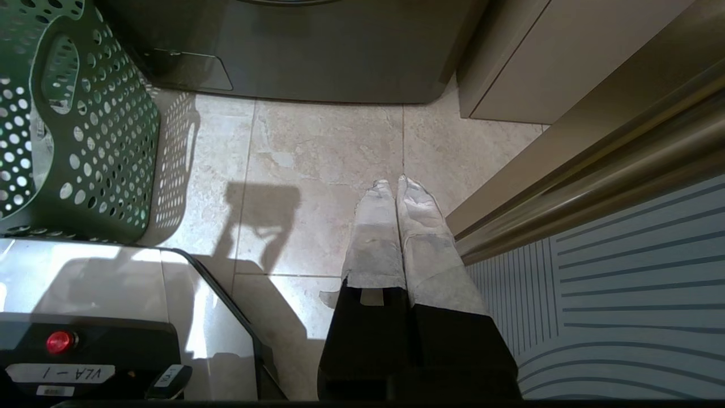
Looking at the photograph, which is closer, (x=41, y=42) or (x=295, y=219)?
(x=41, y=42)

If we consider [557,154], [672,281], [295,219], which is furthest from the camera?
[295,219]

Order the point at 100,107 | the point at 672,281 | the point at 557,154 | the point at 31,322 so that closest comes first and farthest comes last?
the point at 672,281, the point at 557,154, the point at 31,322, the point at 100,107

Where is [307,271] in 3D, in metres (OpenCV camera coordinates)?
(-0.115, 0.138, 0.733)

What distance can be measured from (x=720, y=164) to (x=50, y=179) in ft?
1.95

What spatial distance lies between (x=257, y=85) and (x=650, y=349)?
0.76m

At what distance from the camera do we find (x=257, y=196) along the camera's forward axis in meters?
0.77

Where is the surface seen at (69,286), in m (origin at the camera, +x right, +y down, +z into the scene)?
(-0.373, 0.106, 0.453)

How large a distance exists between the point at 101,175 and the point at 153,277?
203 mm

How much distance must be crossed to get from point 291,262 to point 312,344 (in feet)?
0.54

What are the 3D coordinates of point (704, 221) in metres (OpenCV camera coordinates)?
(0.177, 0.010, 0.185)

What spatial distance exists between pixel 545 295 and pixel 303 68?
0.59m

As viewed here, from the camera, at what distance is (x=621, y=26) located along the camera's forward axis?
1.846 feet

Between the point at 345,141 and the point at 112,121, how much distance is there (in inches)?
17.05

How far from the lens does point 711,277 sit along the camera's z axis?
0.18m

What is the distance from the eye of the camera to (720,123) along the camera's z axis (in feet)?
0.35

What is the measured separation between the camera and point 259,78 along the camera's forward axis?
0.74 m

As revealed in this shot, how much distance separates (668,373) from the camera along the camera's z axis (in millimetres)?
199

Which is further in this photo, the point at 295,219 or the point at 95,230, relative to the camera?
the point at 295,219

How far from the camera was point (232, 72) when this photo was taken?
0.73 meters

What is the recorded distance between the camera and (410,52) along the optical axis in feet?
2.17

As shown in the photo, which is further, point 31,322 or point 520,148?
point 520,148

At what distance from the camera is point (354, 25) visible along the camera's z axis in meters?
0.59
